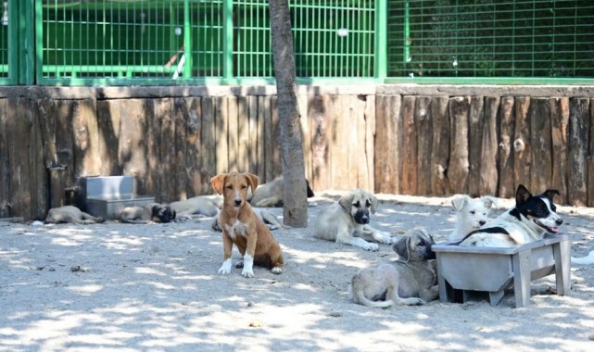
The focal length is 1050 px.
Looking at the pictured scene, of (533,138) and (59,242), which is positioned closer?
(59,242)

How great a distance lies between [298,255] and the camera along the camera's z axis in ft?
33.7

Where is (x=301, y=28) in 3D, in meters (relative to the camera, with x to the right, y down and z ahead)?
(0.07, -2.21, 15.74)

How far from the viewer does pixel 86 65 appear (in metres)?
13.3

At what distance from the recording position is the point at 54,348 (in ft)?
21.7

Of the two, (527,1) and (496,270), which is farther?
(527,1)

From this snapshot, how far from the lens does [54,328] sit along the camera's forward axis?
712cm

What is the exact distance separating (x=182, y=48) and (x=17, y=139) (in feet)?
9.78

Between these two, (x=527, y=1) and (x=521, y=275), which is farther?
(x=527, y=1)

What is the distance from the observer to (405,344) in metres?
6.86

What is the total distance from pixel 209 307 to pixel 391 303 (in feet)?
4.48

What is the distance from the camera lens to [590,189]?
45.0 feet

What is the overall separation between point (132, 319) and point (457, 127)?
8.51 meters

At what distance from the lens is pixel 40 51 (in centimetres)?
1284

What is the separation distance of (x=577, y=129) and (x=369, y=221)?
3761 mm

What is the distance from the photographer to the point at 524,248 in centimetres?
779

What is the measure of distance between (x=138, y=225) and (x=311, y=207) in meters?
2.69

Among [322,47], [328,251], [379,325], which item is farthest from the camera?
[322,47]

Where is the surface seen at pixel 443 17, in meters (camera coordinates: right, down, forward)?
(2.20, -2.39, 15.88)

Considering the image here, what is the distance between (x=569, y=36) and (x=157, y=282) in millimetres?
7994

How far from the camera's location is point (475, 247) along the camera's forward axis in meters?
7.83

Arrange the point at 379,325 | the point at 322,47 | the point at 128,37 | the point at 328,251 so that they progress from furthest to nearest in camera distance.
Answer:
1. the point at 322,47
2. the point at 128,37
3. the point at 328,251
4. the point at 379,325

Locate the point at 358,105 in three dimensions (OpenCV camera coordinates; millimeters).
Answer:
(928, -1075, 16000)
